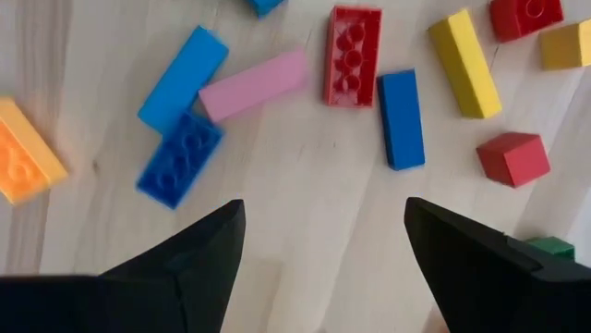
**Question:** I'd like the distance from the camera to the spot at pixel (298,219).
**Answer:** Around 0.242 meters.

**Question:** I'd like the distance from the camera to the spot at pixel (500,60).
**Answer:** Around 0.228 meters.

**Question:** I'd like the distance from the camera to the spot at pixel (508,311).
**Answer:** Around 0.061 meters.

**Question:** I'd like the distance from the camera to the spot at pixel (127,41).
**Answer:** Around 0.208 meters.

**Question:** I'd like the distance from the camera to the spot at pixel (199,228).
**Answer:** Around 0.080 meters.

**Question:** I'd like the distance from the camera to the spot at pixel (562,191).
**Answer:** Around 0.253 meters.

